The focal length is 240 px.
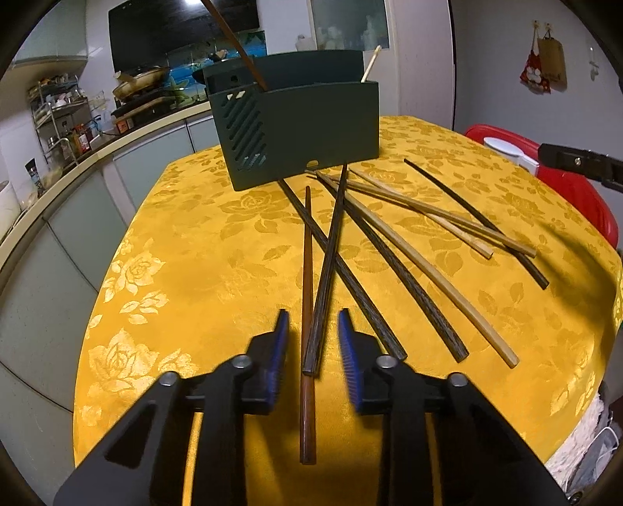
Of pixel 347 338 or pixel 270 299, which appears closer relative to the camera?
pixel 347 338

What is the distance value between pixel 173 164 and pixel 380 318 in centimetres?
53.9

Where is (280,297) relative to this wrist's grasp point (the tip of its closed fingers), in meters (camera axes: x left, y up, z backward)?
(0.020, 0.009, -0.027)

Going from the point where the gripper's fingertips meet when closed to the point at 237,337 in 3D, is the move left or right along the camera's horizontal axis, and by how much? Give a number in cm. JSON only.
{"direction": "left", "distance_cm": 4.5}

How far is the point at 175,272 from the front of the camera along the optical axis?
0.616 feet

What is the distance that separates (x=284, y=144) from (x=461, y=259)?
0.743 ft

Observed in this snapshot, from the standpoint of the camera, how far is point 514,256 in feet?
0.508

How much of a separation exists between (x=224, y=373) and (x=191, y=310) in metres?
0.102

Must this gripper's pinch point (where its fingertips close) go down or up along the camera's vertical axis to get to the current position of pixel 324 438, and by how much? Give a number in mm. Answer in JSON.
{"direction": "down", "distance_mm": 51}

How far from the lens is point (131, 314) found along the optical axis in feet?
0.512

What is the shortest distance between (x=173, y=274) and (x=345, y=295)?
0.486 ft

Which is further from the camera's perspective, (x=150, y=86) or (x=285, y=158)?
(x=150, y=86)

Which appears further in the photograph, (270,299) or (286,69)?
(286,69)

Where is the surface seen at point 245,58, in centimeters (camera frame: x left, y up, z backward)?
(6.5, 19.9, -17.1)

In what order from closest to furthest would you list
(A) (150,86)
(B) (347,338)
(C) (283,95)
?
(B) (347,338) → (C) (283,95) → (A) (150,86)

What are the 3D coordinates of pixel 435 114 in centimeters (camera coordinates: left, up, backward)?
(-51.0, 58.9, -75.5)

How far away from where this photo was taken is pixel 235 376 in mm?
70

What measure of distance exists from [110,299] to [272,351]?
0.646 ft

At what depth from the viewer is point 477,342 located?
11.2cm

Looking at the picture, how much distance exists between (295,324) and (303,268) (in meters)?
0.046

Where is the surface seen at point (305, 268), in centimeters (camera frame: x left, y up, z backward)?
(0.4, -0.7, -17.3)

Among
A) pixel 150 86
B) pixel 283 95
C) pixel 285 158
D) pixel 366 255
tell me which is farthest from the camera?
pixel 150 86

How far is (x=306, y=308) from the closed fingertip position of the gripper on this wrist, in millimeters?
17

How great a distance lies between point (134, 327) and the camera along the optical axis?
0.482 ft

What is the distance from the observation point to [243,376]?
72 mm

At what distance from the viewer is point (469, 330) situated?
11.9 cm

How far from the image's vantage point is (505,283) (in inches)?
5.42
